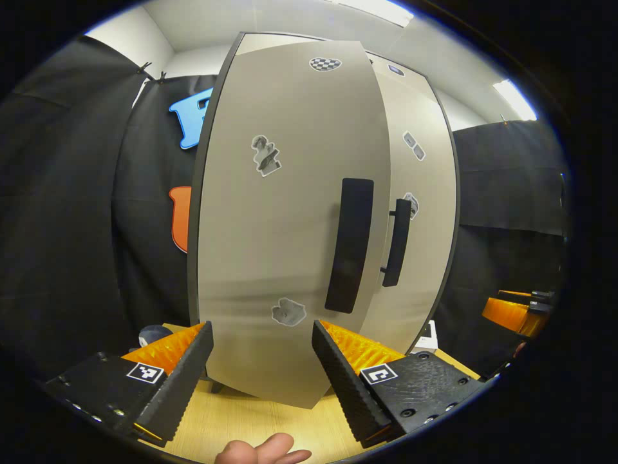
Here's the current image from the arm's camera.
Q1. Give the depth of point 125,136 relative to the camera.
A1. Close to 0.477 m.

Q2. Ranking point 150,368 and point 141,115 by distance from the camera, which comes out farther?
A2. Looks like point 141,115.

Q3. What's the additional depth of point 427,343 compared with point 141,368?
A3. The gap is 0.470 m.

